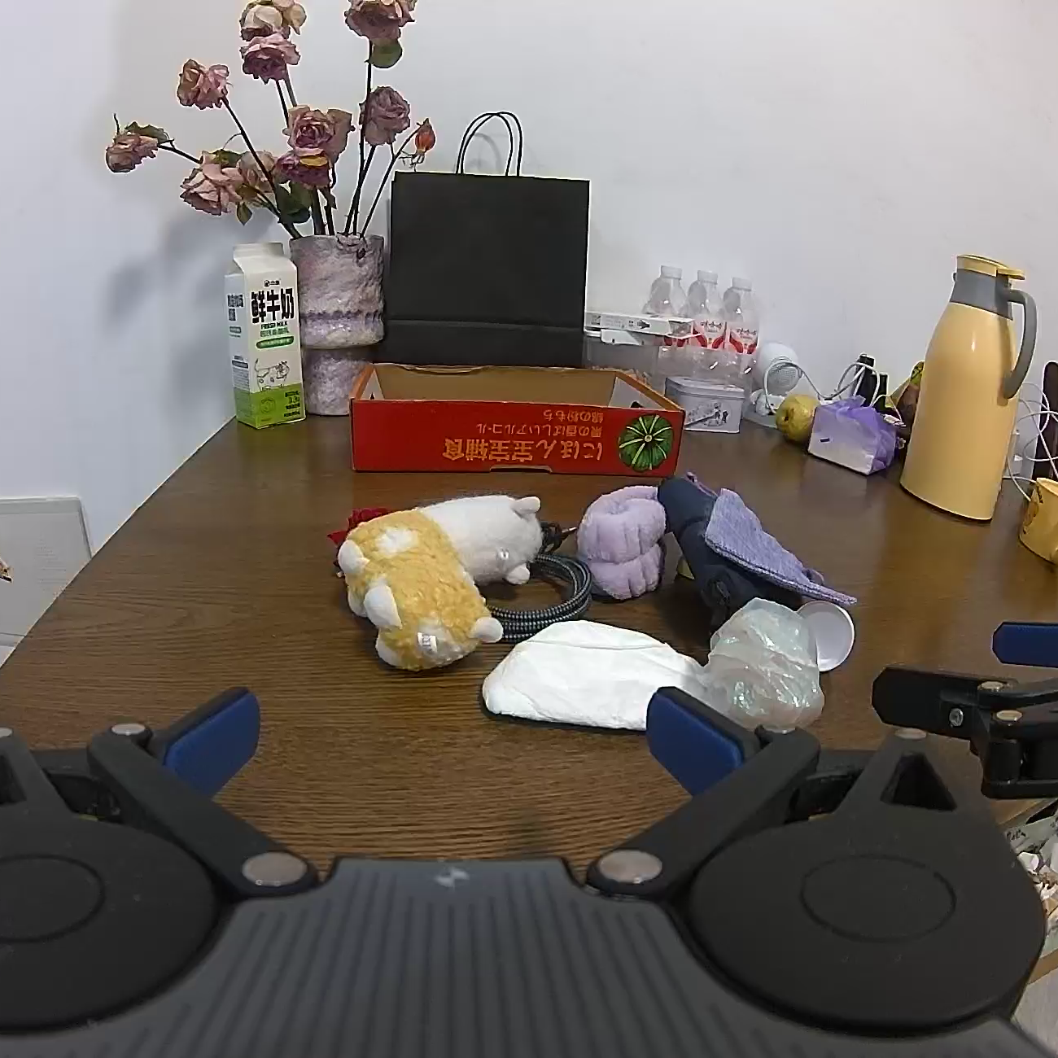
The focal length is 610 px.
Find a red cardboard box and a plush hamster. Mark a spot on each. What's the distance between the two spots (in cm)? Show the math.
Red cardboard box: pixel (567, 420), depth: about 55.4 cm
Plush hamster: pixel (400, 563), depth: about 29.9 cm
Gap across the image: about 18.2 cm
Depth gap = 55.4 - 29.9 = 25.5 cm
Distance = sqrt(gap across the image^2 + depth gap^2) = sqrt(18.2^2 + 25.5^2) = 31.3 cm
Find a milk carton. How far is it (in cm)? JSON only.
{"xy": [264, 347], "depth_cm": 68.4}
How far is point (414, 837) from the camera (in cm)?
21.0
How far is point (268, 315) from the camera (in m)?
0.673
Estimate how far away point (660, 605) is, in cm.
36.3
